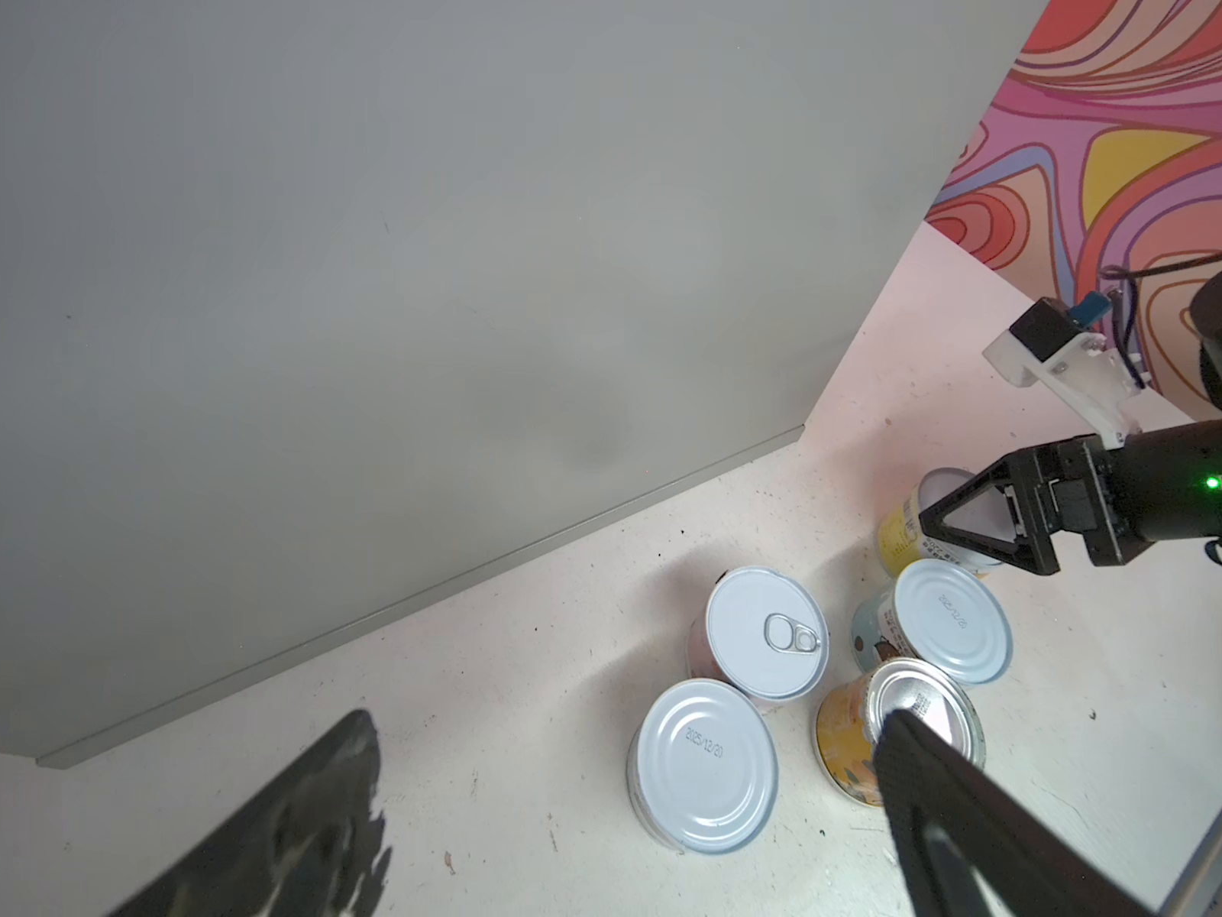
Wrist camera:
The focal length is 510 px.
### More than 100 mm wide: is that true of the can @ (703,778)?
no

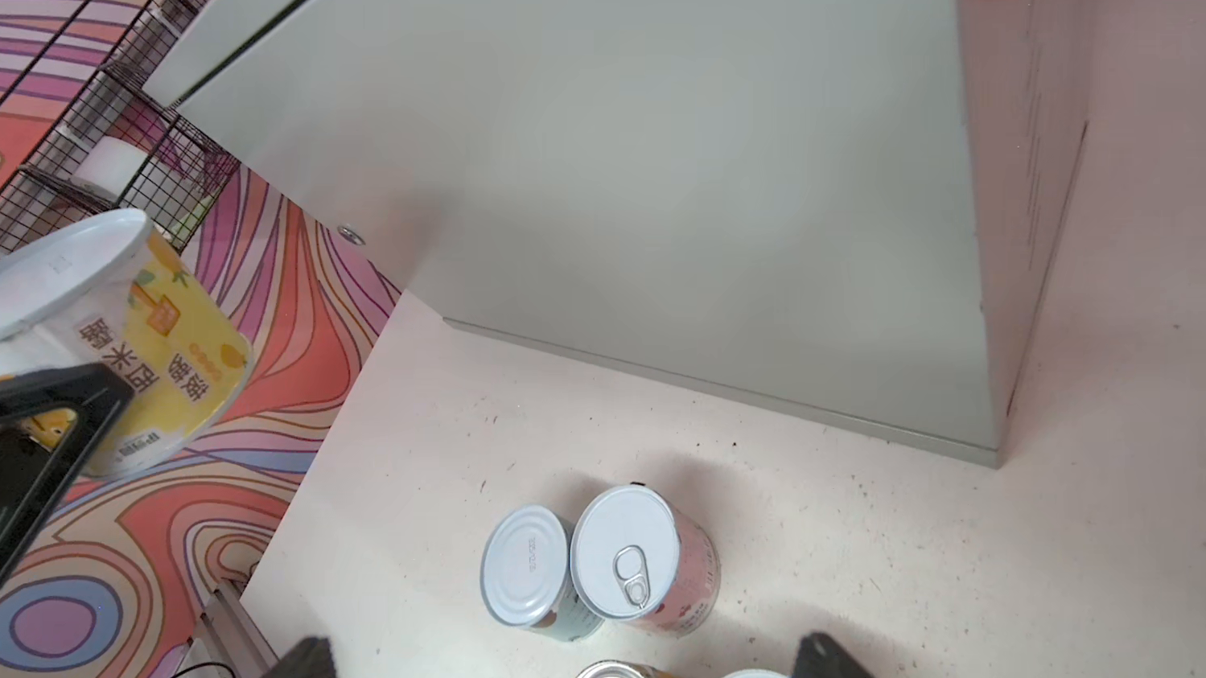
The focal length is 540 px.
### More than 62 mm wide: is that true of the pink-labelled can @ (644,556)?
yes

